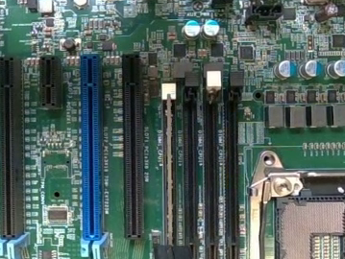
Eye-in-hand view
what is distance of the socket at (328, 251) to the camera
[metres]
Its depth is about 0.195 metres.
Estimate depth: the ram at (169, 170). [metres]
0.187 metres.
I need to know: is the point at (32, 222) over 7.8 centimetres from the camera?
Yes
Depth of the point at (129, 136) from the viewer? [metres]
Its depth is about 0.180 metres.
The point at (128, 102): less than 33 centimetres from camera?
Yes
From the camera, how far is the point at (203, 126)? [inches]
Roughly 7.5 inches.
